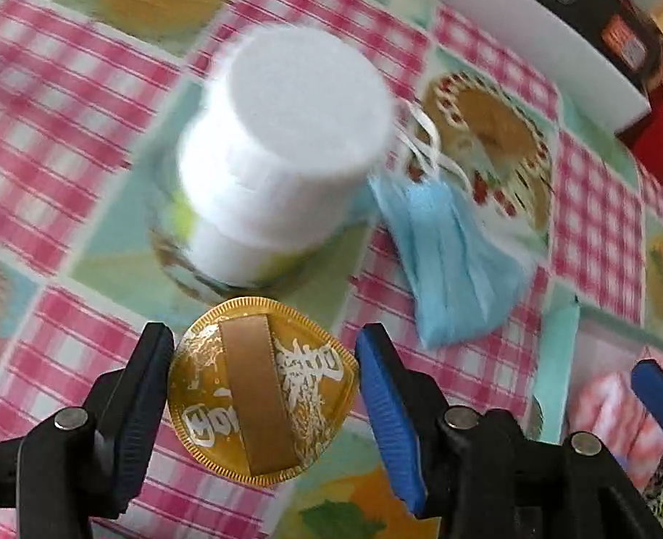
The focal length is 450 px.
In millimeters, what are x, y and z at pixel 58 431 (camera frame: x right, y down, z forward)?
(-48, 31, 66)

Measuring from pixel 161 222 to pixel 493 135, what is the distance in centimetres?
21.4

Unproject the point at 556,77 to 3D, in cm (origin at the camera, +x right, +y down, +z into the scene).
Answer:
(22.5, -17.4, 36.1)

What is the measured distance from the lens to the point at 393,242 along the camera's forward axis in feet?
0.736

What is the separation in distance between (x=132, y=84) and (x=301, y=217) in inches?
5.27

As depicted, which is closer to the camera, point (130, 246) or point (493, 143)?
point (130, 246)

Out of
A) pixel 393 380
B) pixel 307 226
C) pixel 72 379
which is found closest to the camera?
pixel 393 380

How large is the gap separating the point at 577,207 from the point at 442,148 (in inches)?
5.01

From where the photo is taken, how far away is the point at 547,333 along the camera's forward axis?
0.238 meters

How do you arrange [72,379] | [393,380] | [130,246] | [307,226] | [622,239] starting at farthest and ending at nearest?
[622,239], [130,246], [72,379], [307,226], [393,380]

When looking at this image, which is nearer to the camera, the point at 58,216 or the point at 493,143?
the point at 58,216

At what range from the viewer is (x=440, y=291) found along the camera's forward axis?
0.207 metres

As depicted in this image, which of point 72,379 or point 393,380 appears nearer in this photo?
point 393,380

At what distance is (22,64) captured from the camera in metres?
0.166

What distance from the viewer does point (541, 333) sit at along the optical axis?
0.245 metres

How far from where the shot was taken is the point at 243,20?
0.732 ft

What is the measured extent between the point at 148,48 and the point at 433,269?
0.600 feet

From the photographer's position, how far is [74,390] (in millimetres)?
151

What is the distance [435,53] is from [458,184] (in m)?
0.098

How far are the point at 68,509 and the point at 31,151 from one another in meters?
0.172

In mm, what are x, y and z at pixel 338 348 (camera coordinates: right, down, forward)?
(2, 21, 120)

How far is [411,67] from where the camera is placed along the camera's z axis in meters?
0.261

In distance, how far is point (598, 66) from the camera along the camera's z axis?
337 mm
